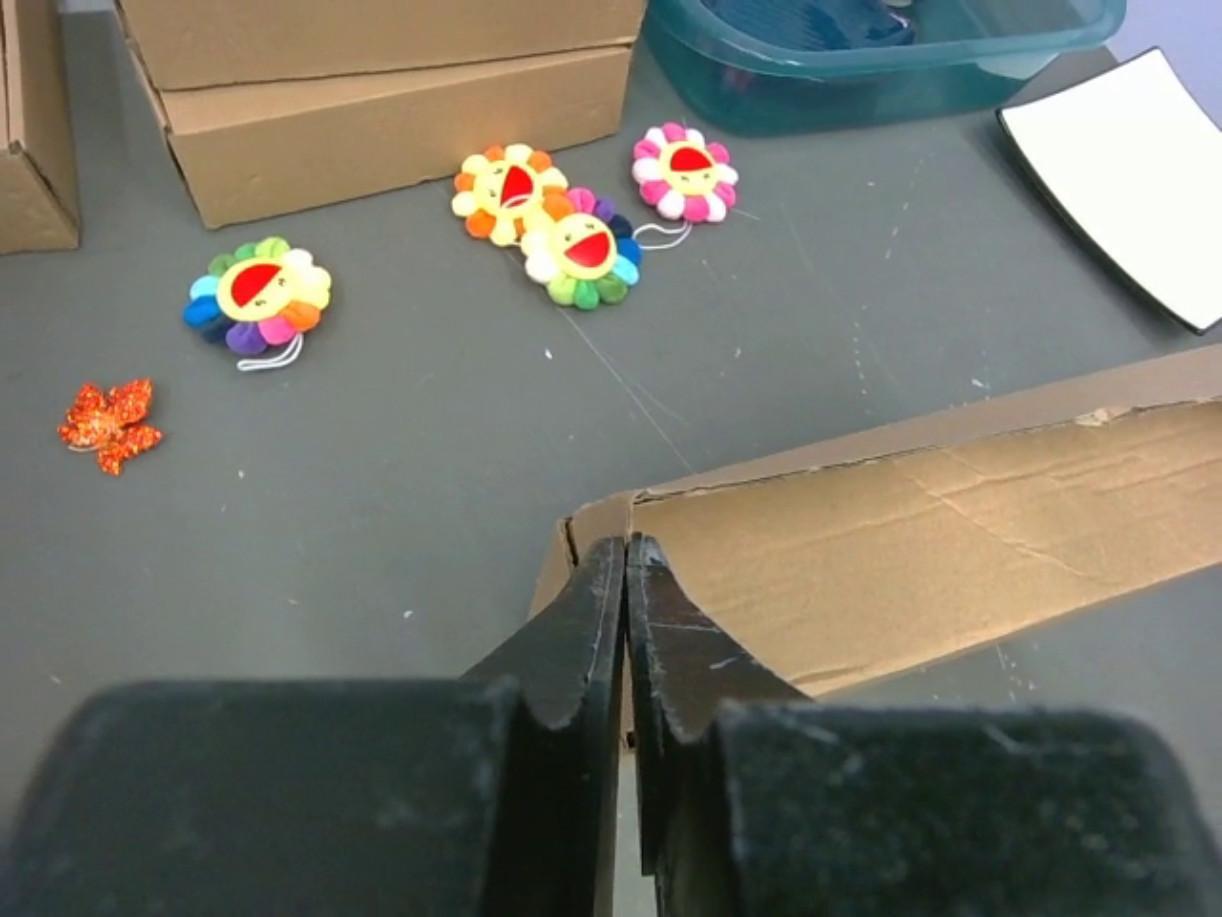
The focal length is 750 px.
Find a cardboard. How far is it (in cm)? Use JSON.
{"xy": [197, 42], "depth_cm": 34.5}
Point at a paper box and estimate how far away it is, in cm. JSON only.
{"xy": [260, 151], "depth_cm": 38.2}
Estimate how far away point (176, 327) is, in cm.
38.1
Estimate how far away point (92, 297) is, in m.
0.379
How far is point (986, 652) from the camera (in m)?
0.399
